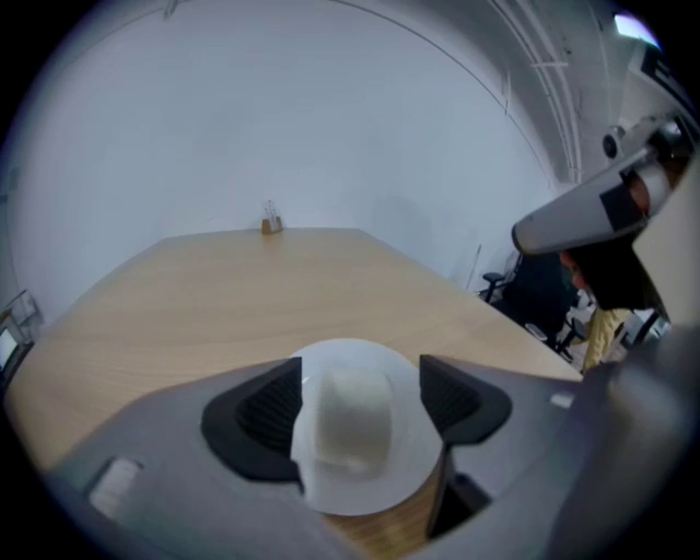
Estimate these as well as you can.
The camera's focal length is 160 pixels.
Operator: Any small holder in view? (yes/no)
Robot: yes
